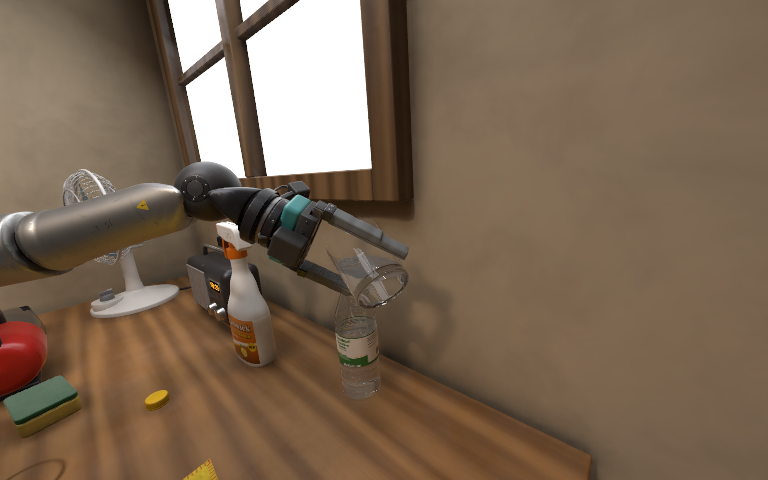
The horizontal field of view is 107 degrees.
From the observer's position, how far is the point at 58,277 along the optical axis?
0.887 metres

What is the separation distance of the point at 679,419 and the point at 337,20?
66.9cm

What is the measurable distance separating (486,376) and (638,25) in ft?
1.420

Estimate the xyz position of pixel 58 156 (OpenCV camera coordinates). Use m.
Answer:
(-0.978, -0.251, 0.861)

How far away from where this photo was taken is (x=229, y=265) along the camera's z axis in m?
0.662

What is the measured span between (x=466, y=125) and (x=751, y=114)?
234 mm

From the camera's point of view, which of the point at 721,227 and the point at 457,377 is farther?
the point at 457,377

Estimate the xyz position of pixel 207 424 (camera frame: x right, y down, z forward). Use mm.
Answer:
(-259, 271, 421)

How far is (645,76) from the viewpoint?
0.253 metres

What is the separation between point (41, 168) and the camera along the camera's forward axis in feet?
2.753

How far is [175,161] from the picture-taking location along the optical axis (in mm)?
1081

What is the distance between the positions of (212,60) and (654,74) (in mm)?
870

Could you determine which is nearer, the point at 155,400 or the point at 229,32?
the point at 155,400

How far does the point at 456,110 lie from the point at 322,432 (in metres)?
0.468

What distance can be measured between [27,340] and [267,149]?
56.3cm

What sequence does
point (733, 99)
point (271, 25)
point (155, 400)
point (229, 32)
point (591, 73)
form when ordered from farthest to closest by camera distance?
point (229, 32), point (271, 25), point (155, 400), point (591, 73), point (733, 99)

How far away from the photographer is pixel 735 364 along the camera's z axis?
0.256 metres

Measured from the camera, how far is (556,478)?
0.320m

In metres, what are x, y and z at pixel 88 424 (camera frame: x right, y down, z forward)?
(-0.448, 0.280, 0.435)

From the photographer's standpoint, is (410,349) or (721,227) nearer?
(721,227)

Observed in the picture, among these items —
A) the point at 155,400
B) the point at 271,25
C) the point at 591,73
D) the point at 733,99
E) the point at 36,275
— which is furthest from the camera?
the point at 271,25

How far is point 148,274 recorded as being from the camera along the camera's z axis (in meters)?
1.056

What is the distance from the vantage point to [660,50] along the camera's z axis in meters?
0.244
